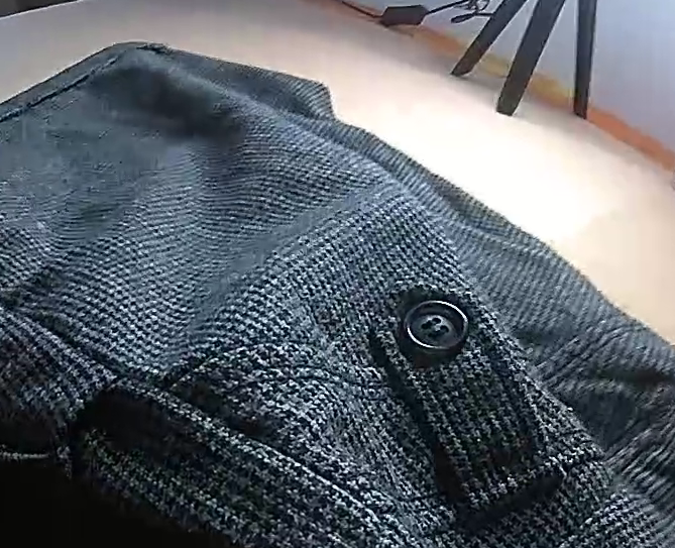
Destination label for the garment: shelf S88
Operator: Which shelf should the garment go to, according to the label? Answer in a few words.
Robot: Shelf S88
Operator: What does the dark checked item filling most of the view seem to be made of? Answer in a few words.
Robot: Woven fabric
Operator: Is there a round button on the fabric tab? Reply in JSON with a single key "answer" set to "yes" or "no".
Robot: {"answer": "yes"}
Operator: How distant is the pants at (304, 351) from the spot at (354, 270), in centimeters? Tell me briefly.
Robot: About 3.8 cm apart.
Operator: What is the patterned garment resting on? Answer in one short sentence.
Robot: The garment is lying on a pale, smooth surface.
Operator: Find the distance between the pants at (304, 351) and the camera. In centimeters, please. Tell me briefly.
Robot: 13.1 cm.
